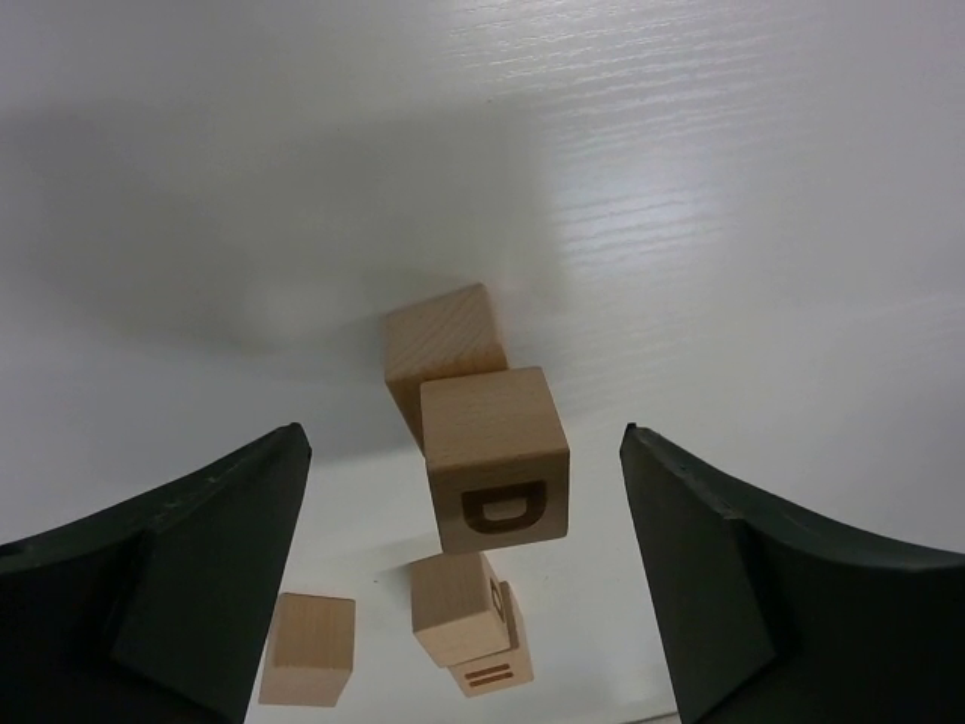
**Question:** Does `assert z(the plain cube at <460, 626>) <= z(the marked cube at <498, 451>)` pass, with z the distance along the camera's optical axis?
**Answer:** No

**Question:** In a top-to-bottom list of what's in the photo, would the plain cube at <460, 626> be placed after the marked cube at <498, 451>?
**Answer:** Yes

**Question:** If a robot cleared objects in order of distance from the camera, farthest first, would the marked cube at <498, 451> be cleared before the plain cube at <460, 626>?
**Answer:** No

